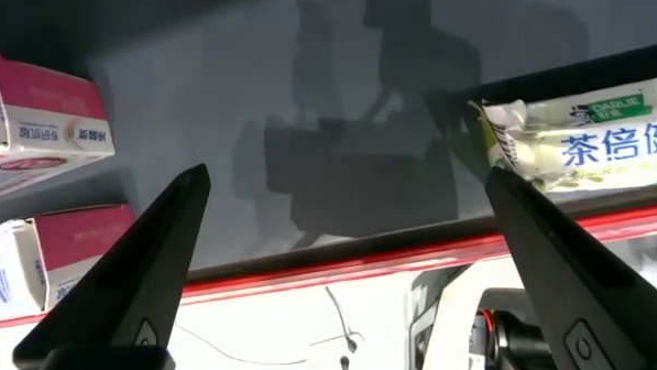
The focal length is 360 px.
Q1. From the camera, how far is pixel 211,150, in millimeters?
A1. Somewhere near 200 millimeters.

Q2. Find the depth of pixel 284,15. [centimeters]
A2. Looks like 19.0 centimeters.

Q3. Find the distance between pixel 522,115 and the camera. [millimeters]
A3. It's about 148 millimeters away.

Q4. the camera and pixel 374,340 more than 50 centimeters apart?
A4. yes

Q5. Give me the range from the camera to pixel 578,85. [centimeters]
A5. Maybe 16.4 centimeters.

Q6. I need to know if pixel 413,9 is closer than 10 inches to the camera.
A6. yes

